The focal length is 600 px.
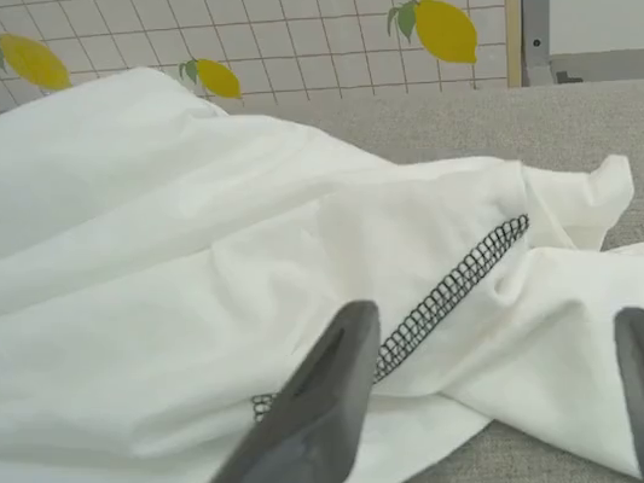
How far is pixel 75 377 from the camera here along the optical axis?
0.207 m

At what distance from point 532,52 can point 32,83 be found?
29.36 inches

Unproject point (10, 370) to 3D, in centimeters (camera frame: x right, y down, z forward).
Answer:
(-9.5, 4.1, 21.2)

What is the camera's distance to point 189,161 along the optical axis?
0.825 ft

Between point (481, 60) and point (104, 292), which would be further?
point (481, 60)

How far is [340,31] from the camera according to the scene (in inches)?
32.36

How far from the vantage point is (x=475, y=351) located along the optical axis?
6.76 inches

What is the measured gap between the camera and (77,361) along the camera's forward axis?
20.9 cm

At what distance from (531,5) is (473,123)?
0.679 m

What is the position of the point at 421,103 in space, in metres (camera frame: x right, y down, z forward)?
(0.058, -0.081, 0.349)

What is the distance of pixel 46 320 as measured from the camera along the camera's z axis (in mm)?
219

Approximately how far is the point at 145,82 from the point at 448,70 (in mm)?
618

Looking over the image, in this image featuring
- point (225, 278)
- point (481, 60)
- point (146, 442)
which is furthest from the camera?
point (481, 60)

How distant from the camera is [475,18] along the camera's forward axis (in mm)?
764

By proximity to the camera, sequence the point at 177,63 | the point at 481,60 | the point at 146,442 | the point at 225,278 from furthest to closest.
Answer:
the point at 177,63 > the point at 481,60 > the point at 225,278 > the point at 146,442

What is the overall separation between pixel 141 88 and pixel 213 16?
0.625 meters

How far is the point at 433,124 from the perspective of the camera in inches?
12.71

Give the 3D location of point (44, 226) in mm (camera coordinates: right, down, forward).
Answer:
(-100, -5, 251)

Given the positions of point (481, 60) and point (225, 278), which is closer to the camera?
point (225, 278)

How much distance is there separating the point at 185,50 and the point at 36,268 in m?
0.716

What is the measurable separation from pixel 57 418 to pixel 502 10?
0.721 meters

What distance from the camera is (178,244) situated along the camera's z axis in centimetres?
23.5

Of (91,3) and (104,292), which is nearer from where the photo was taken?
(104,292)
